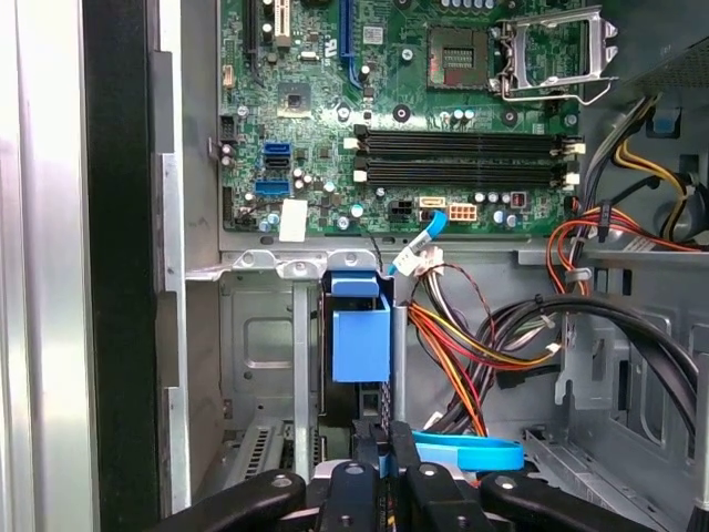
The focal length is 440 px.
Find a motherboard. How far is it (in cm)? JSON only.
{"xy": [366, 110], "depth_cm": 29.4}
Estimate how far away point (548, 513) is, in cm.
9.3
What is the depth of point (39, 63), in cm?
28.9
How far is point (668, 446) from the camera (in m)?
0.23
